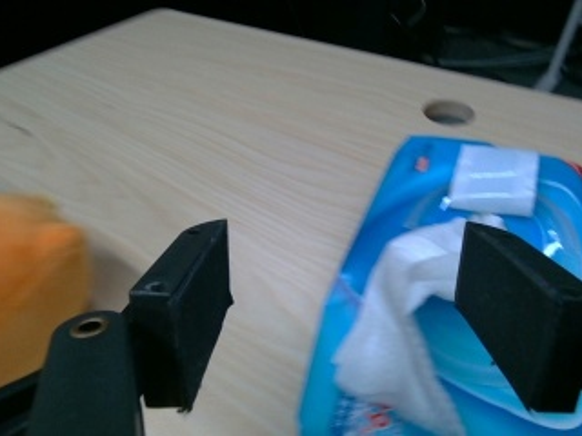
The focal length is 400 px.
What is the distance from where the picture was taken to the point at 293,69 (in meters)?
0.477

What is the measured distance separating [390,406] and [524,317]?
0.283ft

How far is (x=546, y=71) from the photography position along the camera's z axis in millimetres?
1800

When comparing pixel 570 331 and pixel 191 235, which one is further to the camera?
pixel 191 235

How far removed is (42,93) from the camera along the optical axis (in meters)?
0.490

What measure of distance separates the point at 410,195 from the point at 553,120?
0.248 metres

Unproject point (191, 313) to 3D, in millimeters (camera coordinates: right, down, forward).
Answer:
(-18, 17, 73)

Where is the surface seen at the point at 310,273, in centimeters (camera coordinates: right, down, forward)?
(1.3, 3.7, 26.2)

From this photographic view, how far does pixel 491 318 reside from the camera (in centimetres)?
8.2

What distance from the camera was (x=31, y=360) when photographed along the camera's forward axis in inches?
8.00

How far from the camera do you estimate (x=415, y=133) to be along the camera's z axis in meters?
0.363

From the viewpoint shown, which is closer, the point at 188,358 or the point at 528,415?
the point at 188,358

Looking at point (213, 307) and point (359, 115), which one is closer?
point (213, 307)

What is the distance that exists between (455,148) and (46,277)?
225mm

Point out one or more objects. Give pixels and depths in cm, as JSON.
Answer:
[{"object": "white wipe", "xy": [391, 280], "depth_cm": 15.8}]

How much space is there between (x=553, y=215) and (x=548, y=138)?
0.206 metres

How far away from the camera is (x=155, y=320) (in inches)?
2.60

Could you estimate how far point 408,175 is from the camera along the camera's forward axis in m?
0.220
